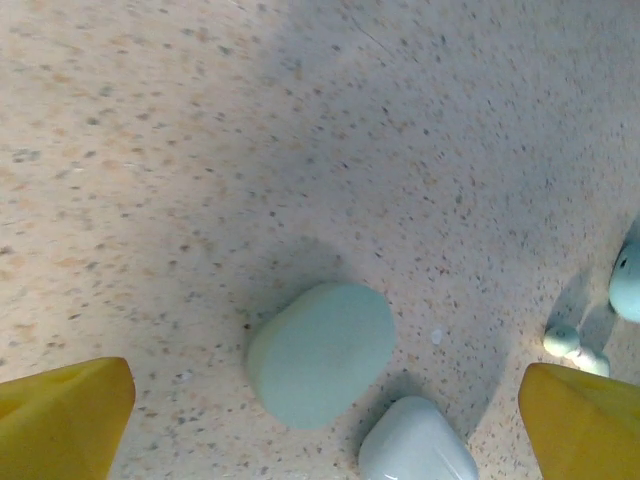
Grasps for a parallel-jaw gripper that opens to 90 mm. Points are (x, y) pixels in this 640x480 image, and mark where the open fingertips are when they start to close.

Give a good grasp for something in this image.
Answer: [[541, 312], [562, 361]]

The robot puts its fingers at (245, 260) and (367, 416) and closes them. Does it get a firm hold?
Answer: Yes

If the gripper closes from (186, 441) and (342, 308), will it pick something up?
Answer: No

